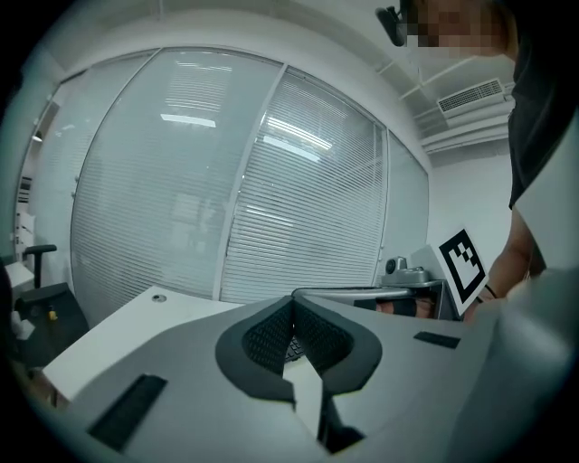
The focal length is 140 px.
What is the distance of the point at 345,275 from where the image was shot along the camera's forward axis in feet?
2.63

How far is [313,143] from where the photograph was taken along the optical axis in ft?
2.27

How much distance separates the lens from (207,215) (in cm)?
54.7

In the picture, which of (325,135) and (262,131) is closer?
(262,131)

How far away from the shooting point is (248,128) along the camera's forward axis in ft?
1.87

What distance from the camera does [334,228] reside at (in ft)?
2.48

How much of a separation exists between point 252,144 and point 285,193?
0.951ft

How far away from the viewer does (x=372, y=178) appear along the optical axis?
0.86 m

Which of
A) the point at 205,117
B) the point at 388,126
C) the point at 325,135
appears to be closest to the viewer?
the point at 205,117

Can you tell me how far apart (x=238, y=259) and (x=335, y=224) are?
54.6 centimetres

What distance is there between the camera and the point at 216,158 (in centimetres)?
53.7

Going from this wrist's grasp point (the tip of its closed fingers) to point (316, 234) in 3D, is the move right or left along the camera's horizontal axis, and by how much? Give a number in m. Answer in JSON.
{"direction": "right", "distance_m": 0.130}

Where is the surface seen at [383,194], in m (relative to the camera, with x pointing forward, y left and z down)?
(0.900, -0.702, -0.274)

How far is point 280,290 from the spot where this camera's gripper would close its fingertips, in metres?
0.62

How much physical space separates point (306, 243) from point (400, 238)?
916 millimetres

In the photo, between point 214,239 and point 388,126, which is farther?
point 388,126

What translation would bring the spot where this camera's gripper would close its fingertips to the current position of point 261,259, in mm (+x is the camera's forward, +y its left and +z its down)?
(523, 143, 81)

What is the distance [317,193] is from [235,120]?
57.0 centimetres

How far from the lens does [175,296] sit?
1.548 ft

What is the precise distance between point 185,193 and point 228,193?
19.4 centimetres

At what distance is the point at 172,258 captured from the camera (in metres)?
0.50

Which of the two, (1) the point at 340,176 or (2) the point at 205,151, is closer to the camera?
(2) the point at 205,151

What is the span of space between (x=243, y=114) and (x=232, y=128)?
110 mm

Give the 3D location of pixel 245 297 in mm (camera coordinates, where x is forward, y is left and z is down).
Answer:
(615, 220, 326)

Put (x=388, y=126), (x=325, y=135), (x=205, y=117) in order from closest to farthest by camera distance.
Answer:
(x=205, y=117)
(x=325, y=135)
(x=388, y=126)

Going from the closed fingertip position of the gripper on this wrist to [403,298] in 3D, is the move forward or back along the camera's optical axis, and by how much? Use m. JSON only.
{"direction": "back", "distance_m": 0.022}

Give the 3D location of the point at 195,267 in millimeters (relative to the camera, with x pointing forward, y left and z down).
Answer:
(539, 430, 166)
